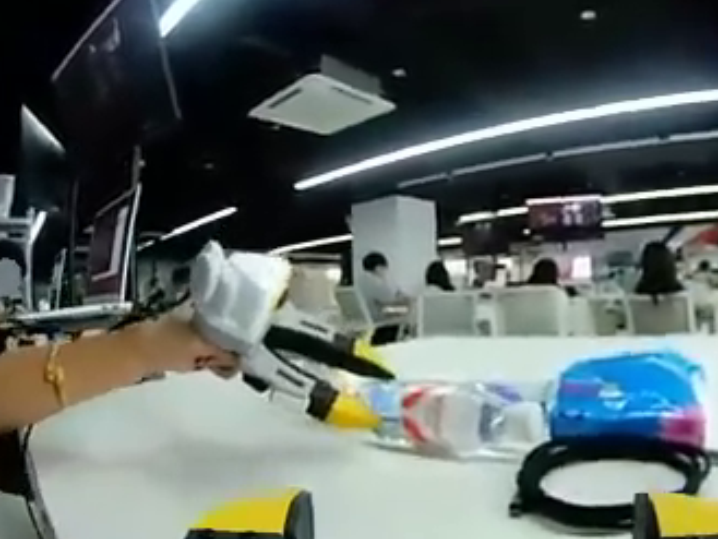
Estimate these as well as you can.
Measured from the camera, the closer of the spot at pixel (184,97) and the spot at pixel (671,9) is the spot at pixel (671,9).
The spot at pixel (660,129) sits 4.17 m from the camera.
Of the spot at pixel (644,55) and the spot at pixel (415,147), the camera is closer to the spot at pixel (644,55).
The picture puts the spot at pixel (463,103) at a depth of 4.19 m.
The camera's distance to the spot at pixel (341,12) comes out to 2.97 m.
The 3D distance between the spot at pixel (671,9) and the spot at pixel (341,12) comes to 2.41 m.
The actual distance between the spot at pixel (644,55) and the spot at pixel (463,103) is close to 1.77 m.
